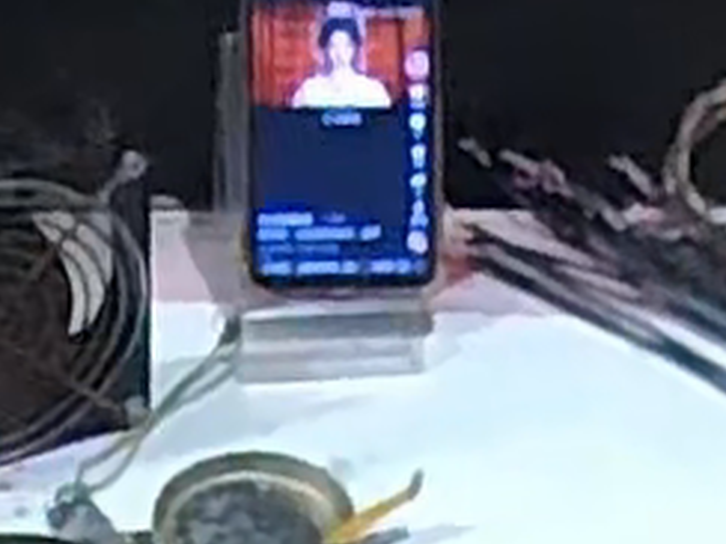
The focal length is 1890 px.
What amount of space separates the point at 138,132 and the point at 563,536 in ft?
0.86

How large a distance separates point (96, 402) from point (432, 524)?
125mm

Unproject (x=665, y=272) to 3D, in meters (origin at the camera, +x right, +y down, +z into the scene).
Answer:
(0.121, 0.000, 0.767)

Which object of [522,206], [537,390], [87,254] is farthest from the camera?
[522,206]

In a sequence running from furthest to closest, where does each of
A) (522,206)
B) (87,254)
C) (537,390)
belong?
(522,206), (537,390), (87,254)

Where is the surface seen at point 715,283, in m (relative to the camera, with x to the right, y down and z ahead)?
(0.141, 0.005, 0.765)

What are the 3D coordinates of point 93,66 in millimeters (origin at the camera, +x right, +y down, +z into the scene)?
(-111, -85, 776)

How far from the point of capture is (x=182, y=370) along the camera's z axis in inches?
27.25

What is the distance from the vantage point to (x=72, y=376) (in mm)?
650

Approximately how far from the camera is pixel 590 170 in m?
0.81

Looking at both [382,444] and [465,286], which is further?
[465,286]

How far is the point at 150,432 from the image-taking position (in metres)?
0.66

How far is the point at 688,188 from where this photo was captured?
0.80m

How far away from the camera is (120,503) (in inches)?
25.00

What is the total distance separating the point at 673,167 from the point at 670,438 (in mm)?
159

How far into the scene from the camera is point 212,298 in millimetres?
765

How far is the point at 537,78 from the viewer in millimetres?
853

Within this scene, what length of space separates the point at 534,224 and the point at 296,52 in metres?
0.13

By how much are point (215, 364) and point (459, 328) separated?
0.328 feet

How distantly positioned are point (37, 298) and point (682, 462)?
0.23 metres

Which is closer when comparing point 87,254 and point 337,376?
point 87,254

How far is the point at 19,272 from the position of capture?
629mm
